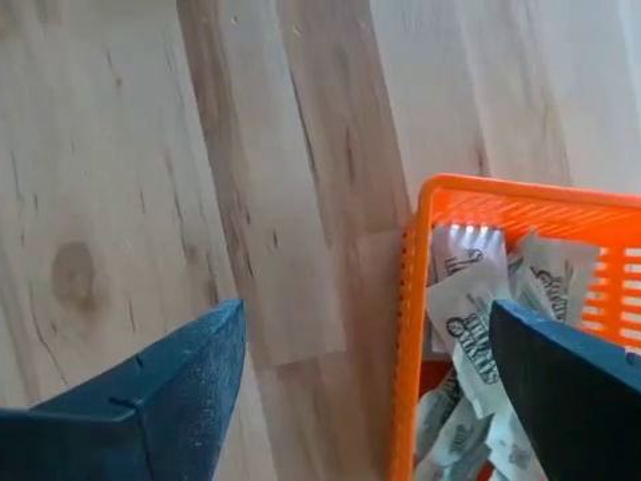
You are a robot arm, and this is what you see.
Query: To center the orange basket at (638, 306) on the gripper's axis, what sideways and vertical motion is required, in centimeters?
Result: right 12.1, down 3.5
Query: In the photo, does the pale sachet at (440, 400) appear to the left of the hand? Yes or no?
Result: no
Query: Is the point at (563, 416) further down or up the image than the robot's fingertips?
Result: down
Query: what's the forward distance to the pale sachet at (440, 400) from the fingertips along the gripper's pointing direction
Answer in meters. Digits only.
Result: 0.062
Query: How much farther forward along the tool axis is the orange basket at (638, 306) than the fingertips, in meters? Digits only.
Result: 0.069
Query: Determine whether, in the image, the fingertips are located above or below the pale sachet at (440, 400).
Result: above
